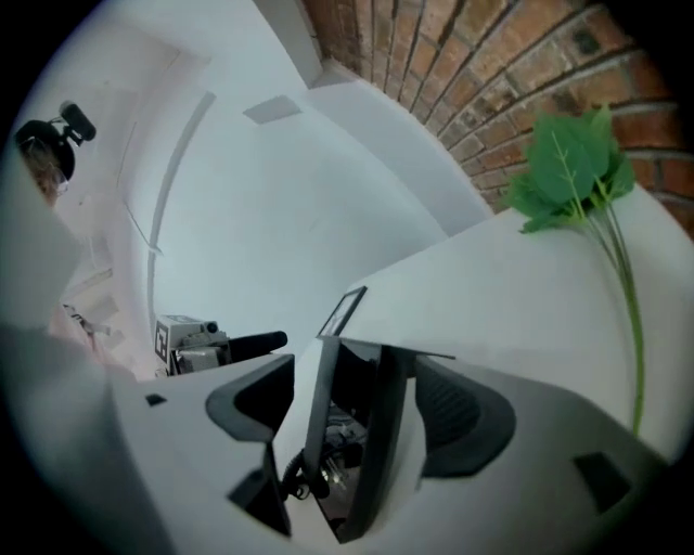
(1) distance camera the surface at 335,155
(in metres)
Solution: 0.619 m
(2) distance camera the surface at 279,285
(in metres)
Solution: 0.856 m
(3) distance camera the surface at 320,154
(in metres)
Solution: 0.621 m
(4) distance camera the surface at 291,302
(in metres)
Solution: 0.883 m
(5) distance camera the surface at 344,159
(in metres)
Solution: 0.624 m
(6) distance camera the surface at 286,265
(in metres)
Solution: 0.813 m
